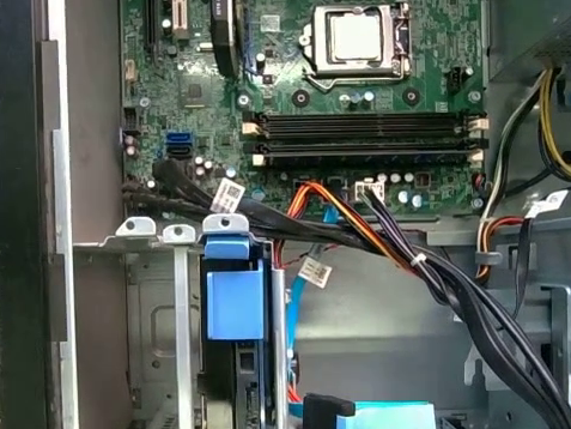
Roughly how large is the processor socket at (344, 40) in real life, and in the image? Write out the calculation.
Physical span ≈ 7.4 cm
Opposite edges: (299, 40), (409, 40)
Apparent span = 409 − 299 = 110 px
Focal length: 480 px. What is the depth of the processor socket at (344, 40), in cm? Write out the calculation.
Depth = focal length × physical span / apparent span = 480 × 7.4 / 110 = 32.3 cm
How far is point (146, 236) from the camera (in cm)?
18.2
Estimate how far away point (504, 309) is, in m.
0.250
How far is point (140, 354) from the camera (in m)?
0.334
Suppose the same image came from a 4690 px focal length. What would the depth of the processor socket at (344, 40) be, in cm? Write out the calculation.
Depth = focal length × physical span / apparent span = 4690 × 7.4 / 110 = 315.5 cm
